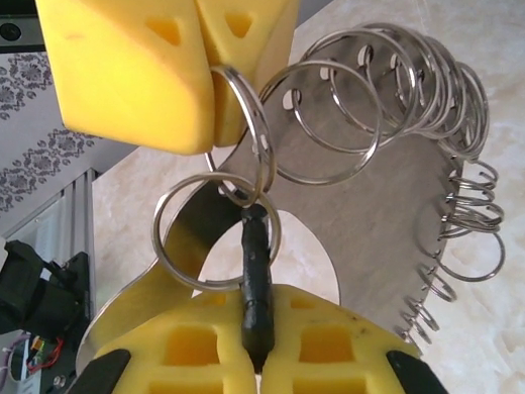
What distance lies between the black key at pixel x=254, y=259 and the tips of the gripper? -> 2.3 cm
